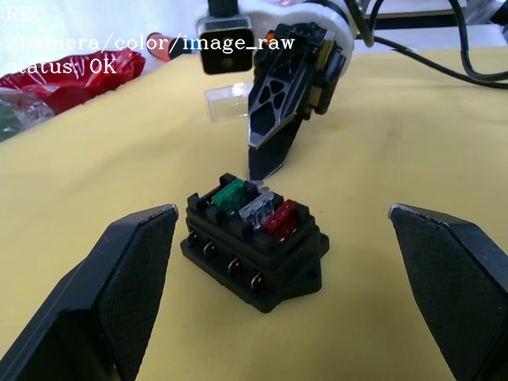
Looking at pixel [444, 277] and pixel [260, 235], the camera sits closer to pixel [444, 277].
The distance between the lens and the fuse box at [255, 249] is 136 mm.
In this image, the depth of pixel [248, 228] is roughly 140 mm.
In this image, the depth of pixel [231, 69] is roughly 255 mm.
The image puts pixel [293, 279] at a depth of 143 mm.
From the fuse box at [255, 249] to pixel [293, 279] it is 24 mm.
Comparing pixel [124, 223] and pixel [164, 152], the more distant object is pixel [164, 152].
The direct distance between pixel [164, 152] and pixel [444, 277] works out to 246 mm.
